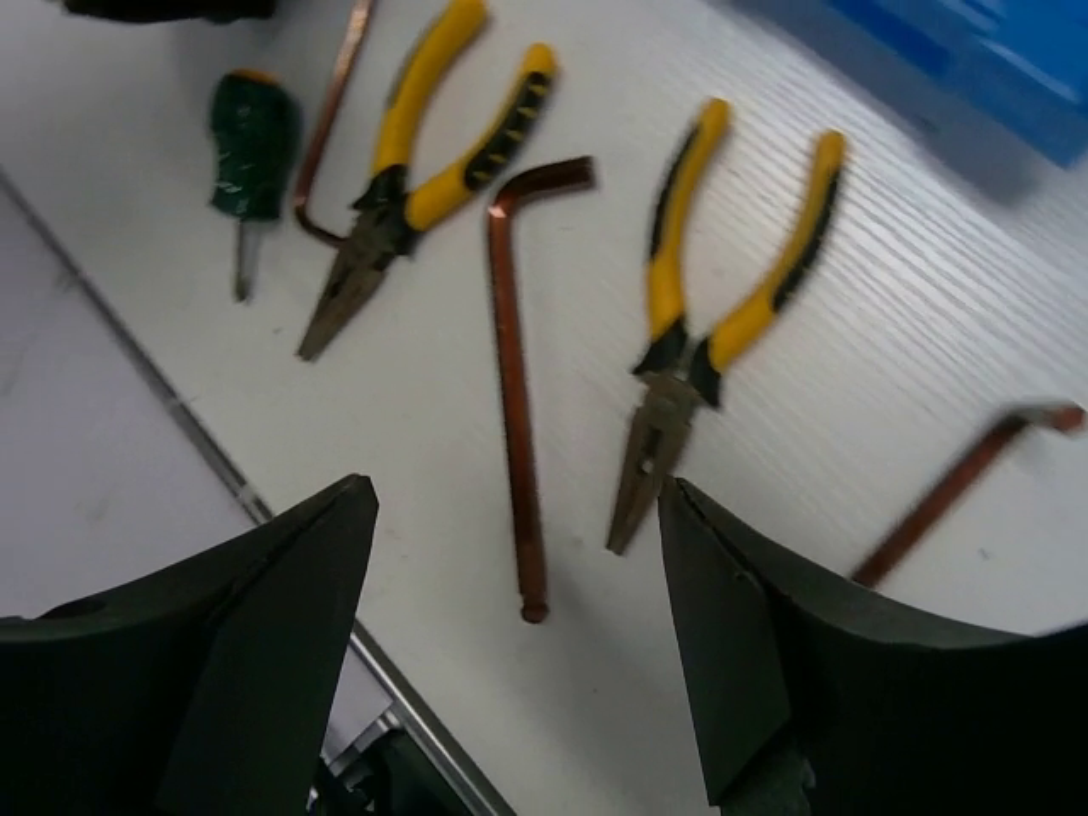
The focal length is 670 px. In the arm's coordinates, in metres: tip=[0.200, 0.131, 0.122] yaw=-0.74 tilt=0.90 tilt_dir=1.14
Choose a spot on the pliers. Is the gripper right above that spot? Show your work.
Pliers: pixel (682, 373)
Where the gripper would land: (626, 453)
Gap right in the picture ~ 0.020 m
Gap up in the picture ~ 0.030 m
Picture right, in the arm's axes = (cos(yaw), sin(yaw)) = (cos(-0.74), sin(-0.74)) = (0.738, -0.674)
Picture up, in the arm's axes = (-sin(yaw), cos(yaw)) = (0.674, 0.738)
Move = gap right * picture right + gap up * picture up = 0.020 * (0.738, -0.674) + 0.030 * (0.674, 0.738) = (0.035, 0.009) m
New position = tip + move = (0.200, 0.131) + (0.035, 0.009) = (0.235, 0.140) m
Length of the move = sqrt(0.035**2 + 0.009**2) = 0.036 m
Lined up (within 0.02 m)? 0.036 >= 0.02, so no
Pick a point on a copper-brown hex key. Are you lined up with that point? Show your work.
Copper-brown hex key: pixel (565, 177)
Where the gripper would land: (626, 453)
Gap right in the picture ~ -0.025 m
Gap up in the picture ~ 0.103 m
Picture right, in the arm's axes = (cos(yaw), sin(yaw)) = (cos(-0.74), sin(-0.74)) = (0.738, -0.674)
Picture up, in the arm's axes = (-sin(yaw), cos(yaw)) = (0.674, 0.738)
Move = gap right * picture right + gap up * picture up = -0.025 * (0.738, -0.674) + 0.103 * (0.674, 0.738) = (0.051, 0.093) m
New position = tip + move = (0.200, 0.131) + (0.051, 0.093) = (0.251, 0.224) m
Length of the move = sqrt(0.051**2 + 0.093**2) = 0.106 m
Lined up (within 0.02 m)? 0.106 >= 0.02, so no
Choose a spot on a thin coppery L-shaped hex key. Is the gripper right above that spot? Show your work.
Thin coppery L-shaped hex key: pixel (334, 101)
Where the gripper would land: (626, 453)
Gap right in the picture ~ -0.135 m
Gap up in the picture ~ 0.149 m
Picture right, in the arm's axes = (cos(yaw), sin(yaw)) = (cos(-0.74), sin(-0.74)) = (0.738, -0.674)
Picture up, in the arm's axes = (-sin(yaw), cos(yaw)) = (0.674, 0.738)
Move = gap right * picture right + gap up * picture up = -0.135 * (0.738, -0.674) + 0.149 * (0.674, 0.738) = (0.001, 0.201) m
New position = tip + move = (0.200, 0.131) + (0.001, 0.201) = (0.201, 0.332) m
Length of the move = sqrt(0.001**2 + 0.201**2) = 0.201 m
Lined up (within 0.02 m)? 0.201 >= 0.02, so no
